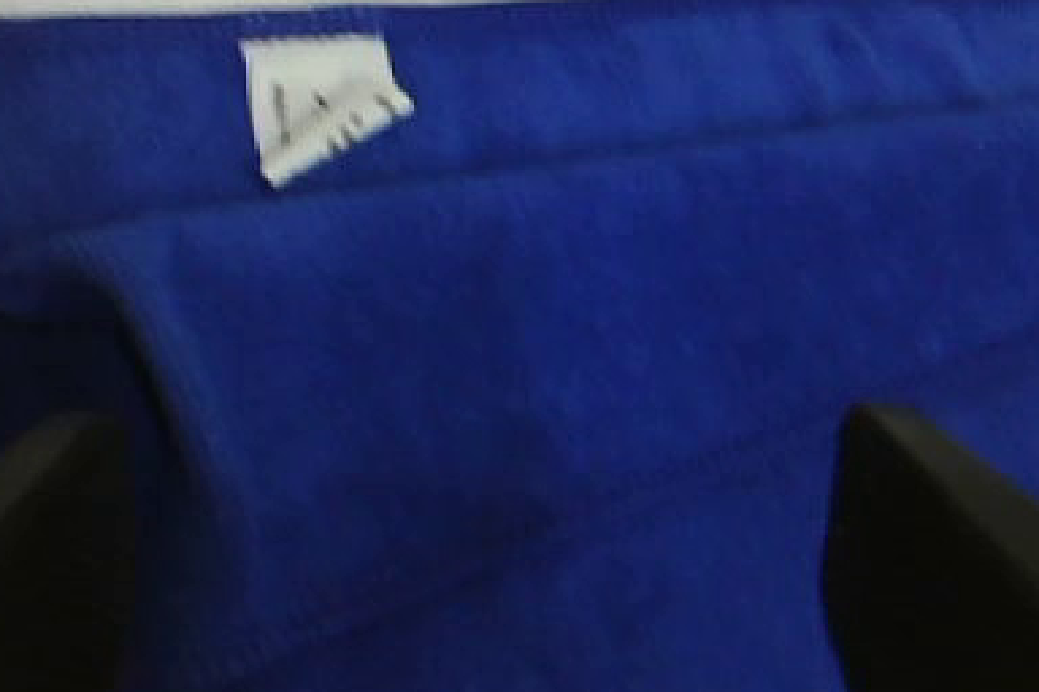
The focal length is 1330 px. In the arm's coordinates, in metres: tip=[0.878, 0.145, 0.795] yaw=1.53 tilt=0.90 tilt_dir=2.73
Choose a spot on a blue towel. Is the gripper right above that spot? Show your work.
Blue towel: at (485, 401)
Spot straight below the gripper: (247, 597)
Error right in the image ≈ 0.034 m
Error up in the image ≈ 0.030 m
Image right, in the arm's axes = (cos(yaw), sin(yaw)) = (cos(1.53), sin(1.53)) = (0.041, 0.999)
Image up, in the arm's axes = (-sin(yaw), cos(yaw)) = (-0.999, 0.041)
Move = error right · image right + error up · image up = 0.034 · (0.041, 0.999) + 0.030 · (-0.999, 0.041) = (-0.029, 0.035) m
New position = tip + move = (0.878, 0.145) + (-0.029, 0.035) = (0.849, 0.180) m
Distance to move = √((-0.029)² + 0.035²) = 0.045 m
Lined up (within 0.02 m)? 0.045 ≥ 0.02, so no
